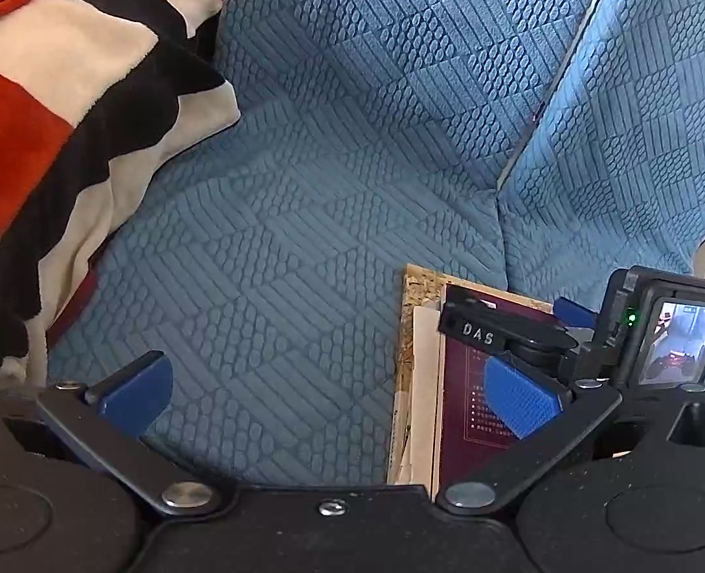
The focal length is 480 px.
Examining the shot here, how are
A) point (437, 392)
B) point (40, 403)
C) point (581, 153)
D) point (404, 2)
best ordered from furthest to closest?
point (581, 153) > point (404, 2) > point (437, 392) > point (40, 403)

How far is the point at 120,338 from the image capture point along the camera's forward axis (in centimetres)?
32.0

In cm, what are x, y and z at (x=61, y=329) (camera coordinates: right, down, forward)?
(-20.8, 3.5, 30.3)

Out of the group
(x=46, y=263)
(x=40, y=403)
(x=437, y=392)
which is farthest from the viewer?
(x=437, y=392)

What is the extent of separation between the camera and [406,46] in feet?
1.48

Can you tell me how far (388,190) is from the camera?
50.6cm

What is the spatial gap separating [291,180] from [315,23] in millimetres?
167

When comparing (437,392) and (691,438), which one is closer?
(691,438)

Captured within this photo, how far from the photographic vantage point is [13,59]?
8.99 inches

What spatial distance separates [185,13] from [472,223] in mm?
367

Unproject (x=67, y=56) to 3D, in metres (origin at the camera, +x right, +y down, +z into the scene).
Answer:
(-0.193, -0.152, 0.257)

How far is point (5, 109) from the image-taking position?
0.22m

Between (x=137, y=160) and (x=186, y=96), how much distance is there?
0.07 metres

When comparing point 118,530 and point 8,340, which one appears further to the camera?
point 8,340

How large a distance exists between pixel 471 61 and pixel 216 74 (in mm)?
258

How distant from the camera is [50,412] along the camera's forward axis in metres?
0.08

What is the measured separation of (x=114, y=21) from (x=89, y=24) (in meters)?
0.02

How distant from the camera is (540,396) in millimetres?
103

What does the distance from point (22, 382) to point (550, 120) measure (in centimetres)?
52.6

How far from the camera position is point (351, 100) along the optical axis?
508 millimetres

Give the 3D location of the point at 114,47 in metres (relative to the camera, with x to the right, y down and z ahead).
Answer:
(-0.172, -0.170, 0.287)

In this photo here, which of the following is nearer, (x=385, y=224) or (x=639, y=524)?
(x=639, y=524)

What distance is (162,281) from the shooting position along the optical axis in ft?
1.18
